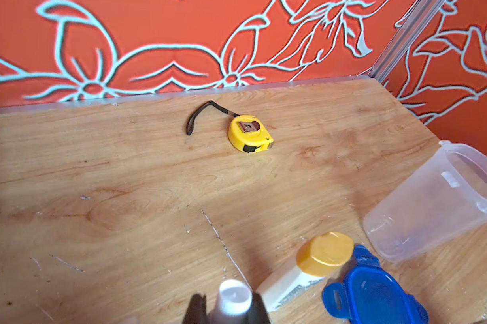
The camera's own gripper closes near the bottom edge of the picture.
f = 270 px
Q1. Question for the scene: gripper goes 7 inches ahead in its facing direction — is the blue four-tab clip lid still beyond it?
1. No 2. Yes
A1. 1.

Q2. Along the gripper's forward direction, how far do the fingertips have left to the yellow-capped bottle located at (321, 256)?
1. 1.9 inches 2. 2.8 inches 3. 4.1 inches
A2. 2.

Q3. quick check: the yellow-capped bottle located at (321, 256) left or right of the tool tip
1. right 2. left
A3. 1.

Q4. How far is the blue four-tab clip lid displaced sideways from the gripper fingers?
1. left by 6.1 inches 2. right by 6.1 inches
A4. 2.

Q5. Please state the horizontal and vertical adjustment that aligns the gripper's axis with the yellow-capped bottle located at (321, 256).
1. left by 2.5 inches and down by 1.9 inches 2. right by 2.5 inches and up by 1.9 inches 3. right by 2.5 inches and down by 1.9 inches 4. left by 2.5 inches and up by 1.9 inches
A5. 3.

